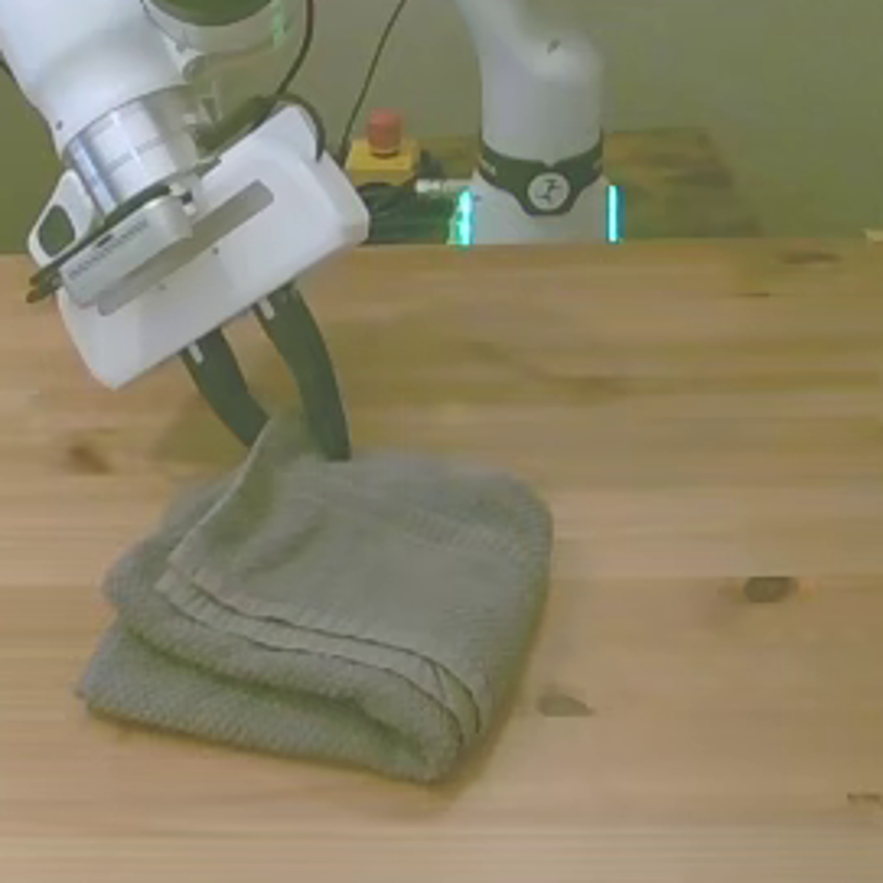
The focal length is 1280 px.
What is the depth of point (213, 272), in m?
0.705
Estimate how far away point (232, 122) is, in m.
0.692
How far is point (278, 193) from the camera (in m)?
0.675
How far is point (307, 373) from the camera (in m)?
0.702
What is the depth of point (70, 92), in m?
0.693
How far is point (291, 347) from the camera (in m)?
0.702
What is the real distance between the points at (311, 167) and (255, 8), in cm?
8.5
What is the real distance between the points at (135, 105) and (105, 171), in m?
0.038
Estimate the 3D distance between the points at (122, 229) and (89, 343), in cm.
7.5
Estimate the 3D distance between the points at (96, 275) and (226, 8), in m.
0.187
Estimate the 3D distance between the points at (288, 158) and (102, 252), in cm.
13.0
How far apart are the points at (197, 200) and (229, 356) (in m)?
0.097
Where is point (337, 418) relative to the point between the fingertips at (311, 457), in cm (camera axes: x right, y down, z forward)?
1.5, -2.3, -1.3
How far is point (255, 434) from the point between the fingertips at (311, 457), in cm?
3.4
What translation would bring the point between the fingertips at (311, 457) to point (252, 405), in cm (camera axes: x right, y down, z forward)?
-3.4, -2.9, 1.1
